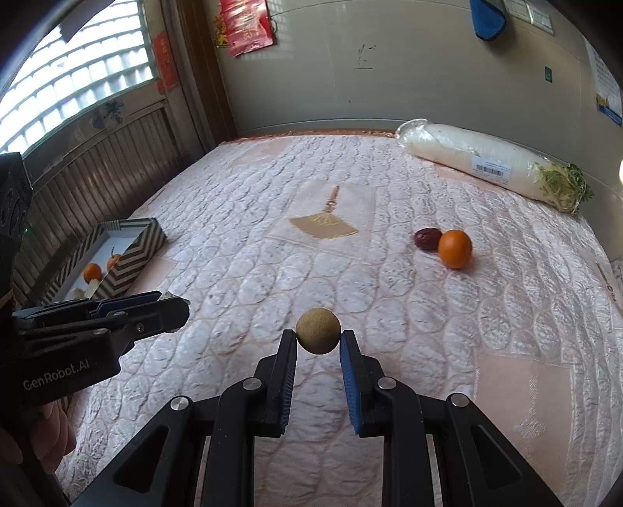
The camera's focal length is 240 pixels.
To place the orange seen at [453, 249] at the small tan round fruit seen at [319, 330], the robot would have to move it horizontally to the left in the image.
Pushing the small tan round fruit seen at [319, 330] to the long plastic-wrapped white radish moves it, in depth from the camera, farther
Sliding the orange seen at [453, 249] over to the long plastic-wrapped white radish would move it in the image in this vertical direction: up.
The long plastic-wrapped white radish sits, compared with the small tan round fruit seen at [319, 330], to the right in the photo.
